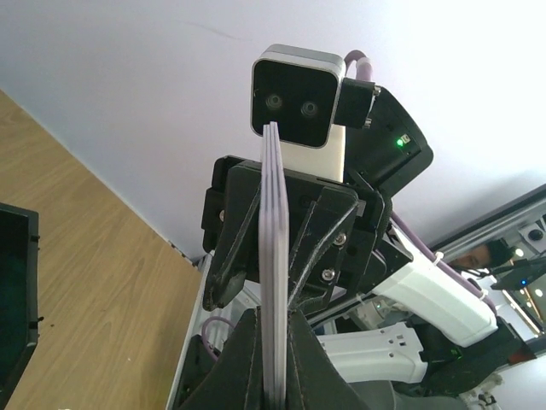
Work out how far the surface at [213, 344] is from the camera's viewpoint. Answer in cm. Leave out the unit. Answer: 58.9
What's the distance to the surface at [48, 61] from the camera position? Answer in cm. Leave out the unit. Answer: 53.2
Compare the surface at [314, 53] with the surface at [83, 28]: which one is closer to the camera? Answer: surface at [314, 53]
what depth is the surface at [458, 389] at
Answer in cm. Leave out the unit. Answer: 41.1
